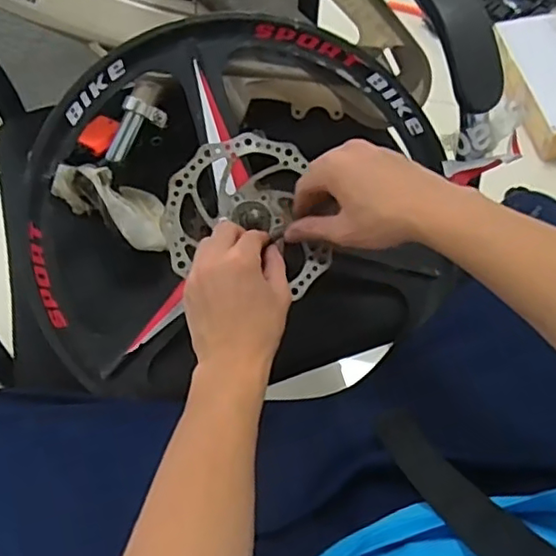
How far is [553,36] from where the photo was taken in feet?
4.375

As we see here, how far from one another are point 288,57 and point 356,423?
0.369m

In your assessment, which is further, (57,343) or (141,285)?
(141,285)

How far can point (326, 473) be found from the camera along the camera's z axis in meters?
0.471

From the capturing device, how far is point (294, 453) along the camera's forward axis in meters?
0.489

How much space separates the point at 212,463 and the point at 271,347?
0.388 ft

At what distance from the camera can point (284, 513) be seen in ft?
1.479

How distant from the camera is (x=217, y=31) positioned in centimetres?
60.1

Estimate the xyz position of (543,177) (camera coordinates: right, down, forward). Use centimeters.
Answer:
(53.5, -20.2, 123.9)

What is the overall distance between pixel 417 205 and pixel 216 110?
254 millimetres

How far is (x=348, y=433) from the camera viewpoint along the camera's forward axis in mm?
493

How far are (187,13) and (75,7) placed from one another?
0.113m

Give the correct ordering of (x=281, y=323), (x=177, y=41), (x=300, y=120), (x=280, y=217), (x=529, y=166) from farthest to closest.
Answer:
(x=529, y=166) → (x=300, y=120) → (x=177, y=41) → (x=280, y=217) → (x=281, y=323)

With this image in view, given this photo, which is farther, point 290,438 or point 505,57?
point 505,57

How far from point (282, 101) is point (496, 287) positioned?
449mm

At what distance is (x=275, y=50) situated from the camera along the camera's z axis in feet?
1.984

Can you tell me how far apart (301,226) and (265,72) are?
0.221m

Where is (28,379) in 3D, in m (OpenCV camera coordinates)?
(-0.245, 0.100, 0.597)

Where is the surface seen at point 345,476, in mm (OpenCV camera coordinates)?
(51, 151, 466)

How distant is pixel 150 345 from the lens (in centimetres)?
57.2

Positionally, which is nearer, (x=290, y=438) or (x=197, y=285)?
(x=197, y=285)

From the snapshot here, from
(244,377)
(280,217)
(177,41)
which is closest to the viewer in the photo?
(244,377)

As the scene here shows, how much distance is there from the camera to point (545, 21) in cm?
133.5
